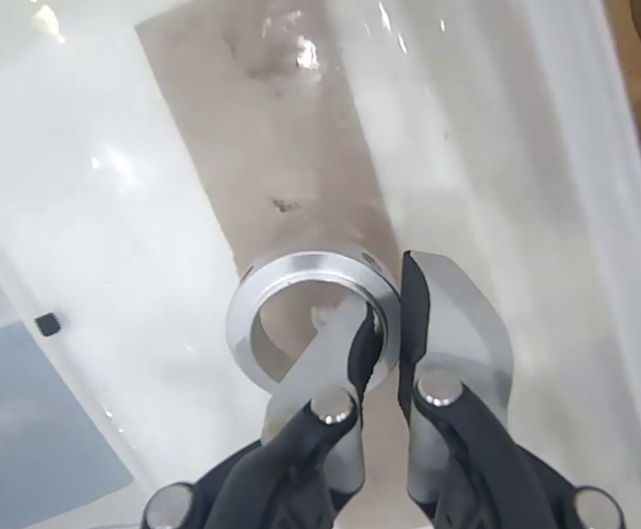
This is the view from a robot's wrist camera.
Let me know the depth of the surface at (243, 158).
~0.150 m
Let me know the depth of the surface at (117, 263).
~0.170 m
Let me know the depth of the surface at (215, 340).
~0.171 m
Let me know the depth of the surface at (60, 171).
~0.165 m
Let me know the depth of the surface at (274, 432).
~0.083 m
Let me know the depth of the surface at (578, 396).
~0.143 m
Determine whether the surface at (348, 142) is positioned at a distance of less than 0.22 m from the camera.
yes
